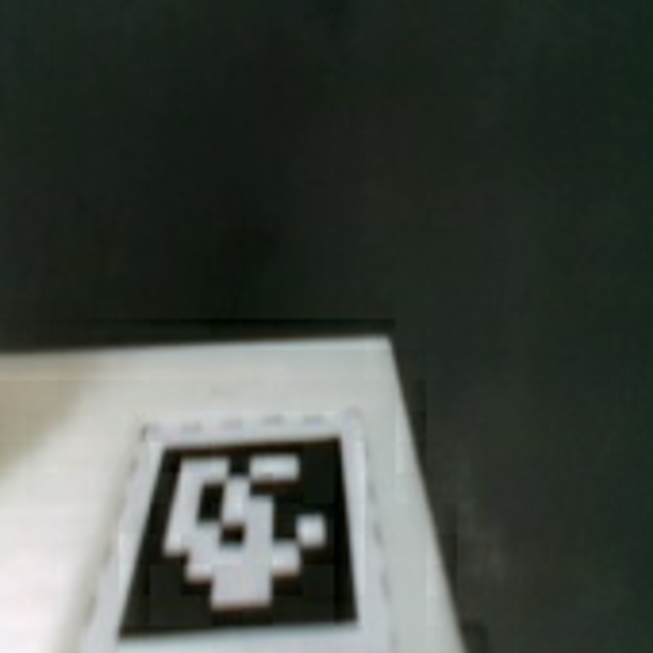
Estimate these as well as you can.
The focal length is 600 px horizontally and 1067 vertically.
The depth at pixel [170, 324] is 5.2 in.
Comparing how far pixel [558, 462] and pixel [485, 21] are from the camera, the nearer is pixel [485, 21].
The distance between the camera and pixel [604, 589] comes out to 6.1 in.
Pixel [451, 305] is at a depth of 5.4 in.
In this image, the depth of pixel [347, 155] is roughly 5.0 in.
